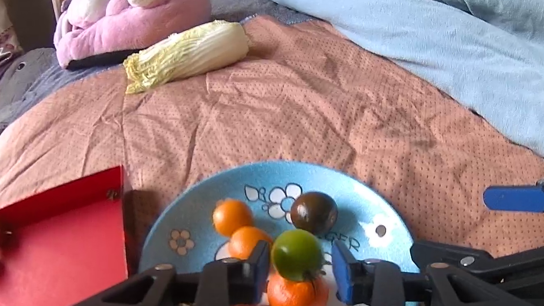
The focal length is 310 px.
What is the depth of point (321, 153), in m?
0.31
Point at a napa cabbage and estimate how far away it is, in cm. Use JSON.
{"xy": [188, 56], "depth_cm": 42.0}
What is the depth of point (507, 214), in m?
0.25
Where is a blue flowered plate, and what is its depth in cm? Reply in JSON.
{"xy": [377, 216], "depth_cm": 24.4}
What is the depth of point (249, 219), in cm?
24.2
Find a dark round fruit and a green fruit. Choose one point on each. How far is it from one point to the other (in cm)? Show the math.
Dark round fruit: pixel (314, 211), depth ≈ 23.5 cm
Green fruit: pixel (297, 259), depth ≈ 13.8 cm
Gap in the image plane ≈ 1.6 cm
Depth gap = 23.5 - 13.8 = 9.7 cm
Straight-line distance = sqrt(gap in the image plane^2 + depth gap^2) = sqrt(1.6^2 + 9.7^2) = 9.8 cm
